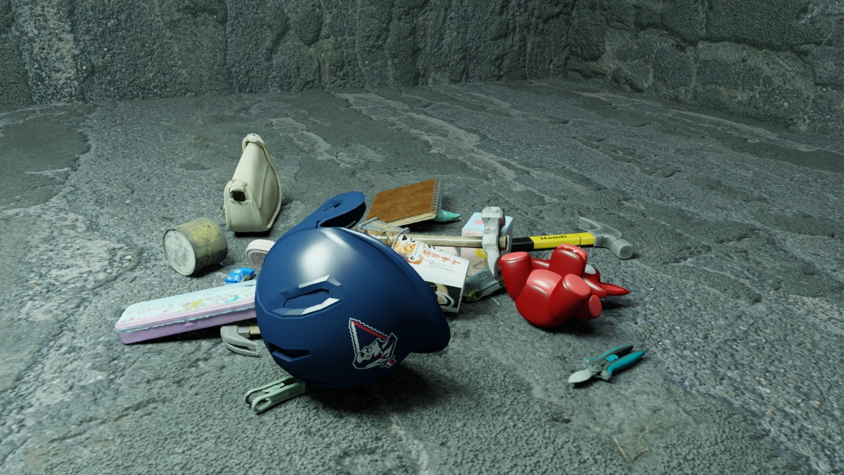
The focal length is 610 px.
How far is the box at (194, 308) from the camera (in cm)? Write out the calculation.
Edge pixels: (115, 327), (254, 298)
True span ≈ 21.3 cm
Span in the image = √((254 − 115)² + (327 − 298)²) = 142 px
Distance = focal length × true span / span in the image = 610 × 21.3 / 142 = 91.5 cm
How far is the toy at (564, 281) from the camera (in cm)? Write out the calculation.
Edge pixels: (507, 290), (628, 290)
True span ≈ 19.8 cm
Span in the image = 628 − 507 = 121 px
Distance = focal length × true span / span in the image = 610 × 19.8 / 121 = 99.8 cm
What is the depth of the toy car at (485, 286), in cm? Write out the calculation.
Edge pixels: (462, 297), (502, 277)
True span ≈ 7.7 cm
Span in the image = √((502 − 462)² + (297 − 277)²) = 45 px
Distance = focal length × true span / span in the image = 610 × 7.7 / 45 = 104.4 cm
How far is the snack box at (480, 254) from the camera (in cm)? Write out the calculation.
Edge pixels: (475, 212), (475, 274)
True span ≈ 11.5 cm
Span in the image = 274 − 212 = 62 px
Distance = focal length × true span / span in the image = 610 × 11.5 / 62 = 113.1 cm
